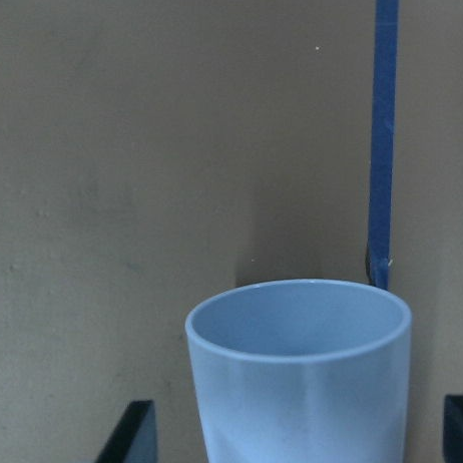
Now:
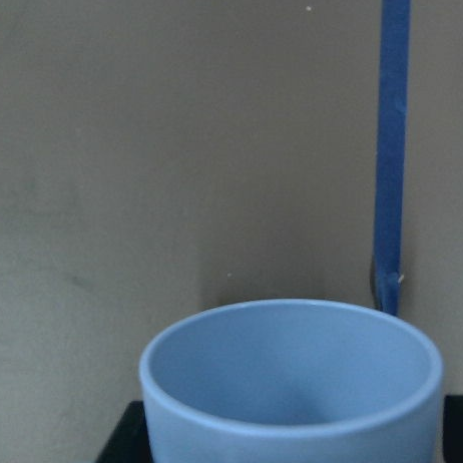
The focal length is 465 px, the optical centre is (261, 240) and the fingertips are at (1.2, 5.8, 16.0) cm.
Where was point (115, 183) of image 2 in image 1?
[162, 187]
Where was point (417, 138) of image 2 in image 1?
[402, 151]
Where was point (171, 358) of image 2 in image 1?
[207, 321]
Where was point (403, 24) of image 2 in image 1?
[391, 60]
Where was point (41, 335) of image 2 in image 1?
[100, 310]
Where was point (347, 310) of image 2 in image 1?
[342, 285]
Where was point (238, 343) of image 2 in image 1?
[260, 314]
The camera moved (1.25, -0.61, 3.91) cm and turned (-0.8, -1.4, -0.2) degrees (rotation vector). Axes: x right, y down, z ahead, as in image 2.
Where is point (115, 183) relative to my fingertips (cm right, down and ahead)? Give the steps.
Match in image 1: (162, 187)
Lens distortion: small
Without the rotation = (162, 187) rotated by (0.8, 1.4, 0.2) degrees = (174, 180)
Parallax in x = 174 - 115 = 59 px
Pixels from centre = 174 - 261 = -87 px
Depth = (focal length * move right - pixels from centre * move ahead) / parallax = (465 * 1.25 - (-87) * 3.91) / 59 = (581.25 - (-340.17)) / 59 = 921.42 / 59 = 15.6 cm
Right of the camera = (x - centre x) * depth / focal length = (115 - 261) * 15.6 / 465 = -4.9 cm
Down from the camera = (y - centre y) * depth / focal length = (183 - 240) * 15.6 / 465 = -1.9 cm
From the fingertips = (right, down, depth) - fingertips = (-4.9, -1.9, 15.6) - (1.2, 5.8, 16.0) = (-6.1, -7.7, -0.4) cm
Is that point where the fingertips would close? no
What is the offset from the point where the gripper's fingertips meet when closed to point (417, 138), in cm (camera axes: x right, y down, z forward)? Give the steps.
Match in image 1: (402, 151)
Lens distortion: small
Without the rotation = (402, 151) rotated by (0.8, 1.4, 0.2) degrees = (415, 144)
Parallax in y = 144 - 138 = 6 px, too small to triangulate
Estimated depth ≈ 16.0 cm
Right of the camera = (x - centre x) * depth / focal length = (417 - 261) * 16.0 / 465 = 5.4 cm
Down from the camera = (y - centre y) * depth / focal length = (138 - 240) * 16.0 / 465 = -3.5 cm
From the fingertips = (right, down, depth) - fingertips = (5.4, -3.5, 16.0) - (1.2, 5.8, 16.0) = (4.2, -9.3, 0.0) cm
Is that point where the fingertips would close? no
